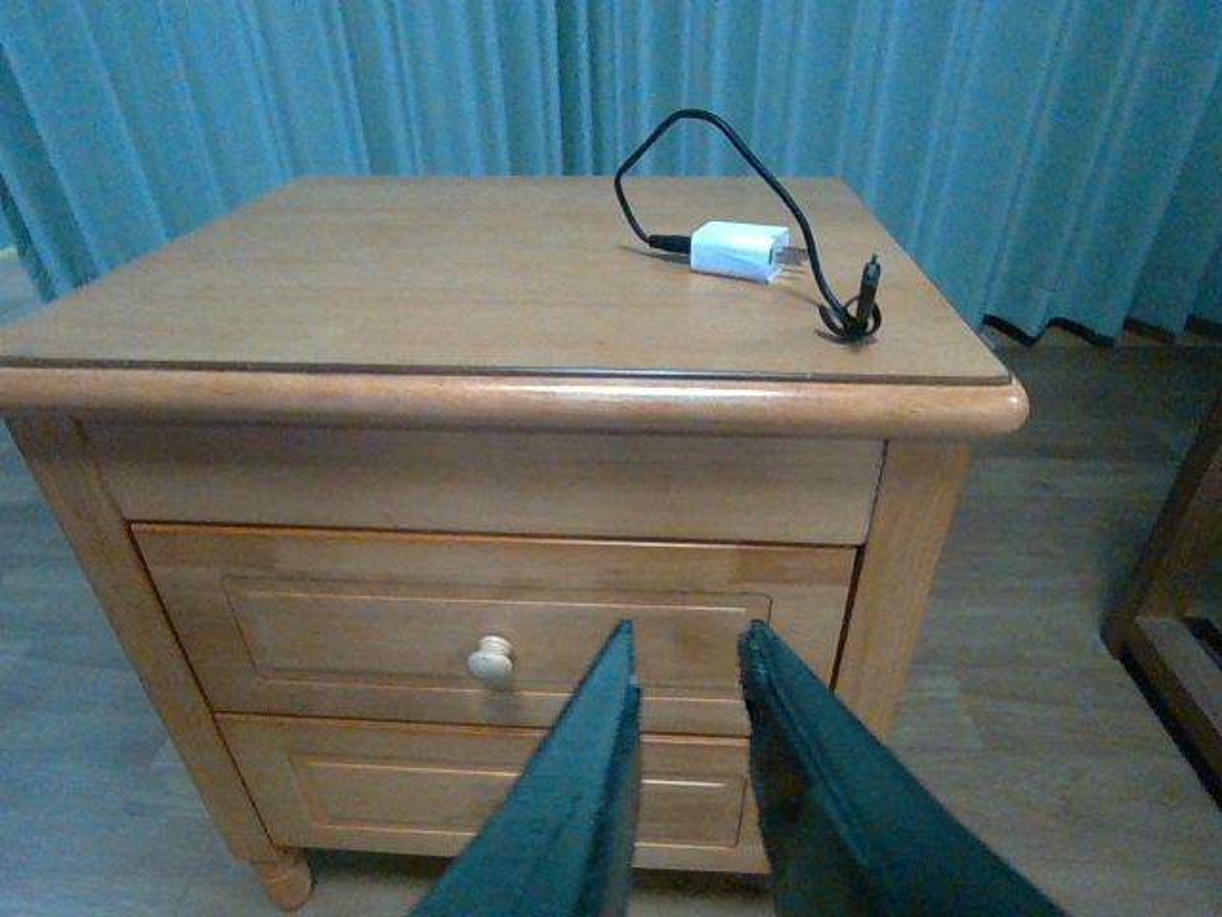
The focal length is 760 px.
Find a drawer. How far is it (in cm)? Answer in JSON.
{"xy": [298, 621], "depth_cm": 42.3}
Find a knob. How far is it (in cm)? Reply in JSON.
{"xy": [489, 663], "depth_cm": 40.1}
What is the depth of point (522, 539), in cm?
38.1
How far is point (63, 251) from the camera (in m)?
1.398
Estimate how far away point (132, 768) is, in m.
0.725
